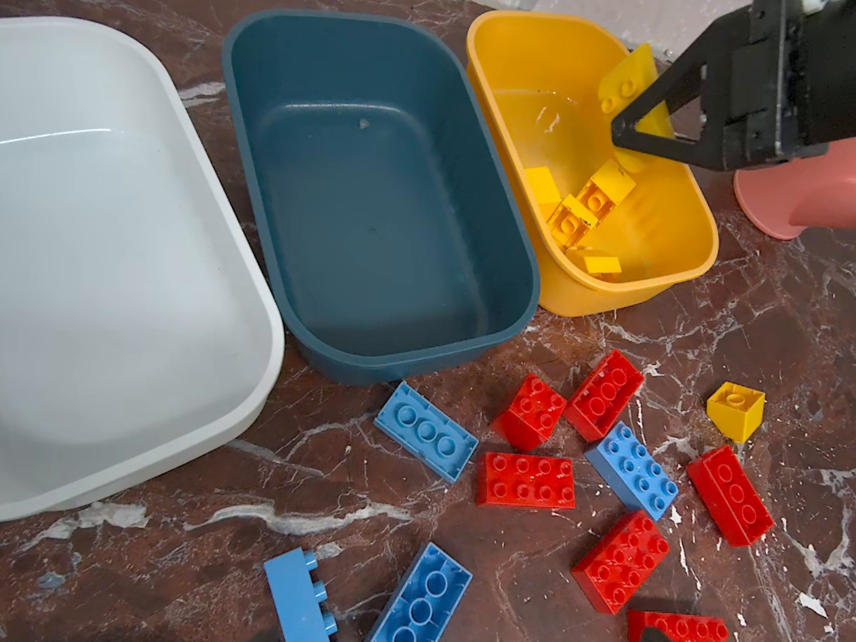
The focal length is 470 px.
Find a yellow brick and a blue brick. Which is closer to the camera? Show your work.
Yellow brick: at (737, 404), depth ≈ 38.5 cm
Blue brick: at (406, 631), depth ≈ 26.1 cm
Depths: 26.1 < 38.5
Closer: blue brick
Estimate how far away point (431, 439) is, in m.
0.306
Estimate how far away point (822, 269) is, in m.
0.515
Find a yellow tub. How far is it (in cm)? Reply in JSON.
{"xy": [541, 60], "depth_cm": 43.0}
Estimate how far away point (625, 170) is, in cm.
41.7
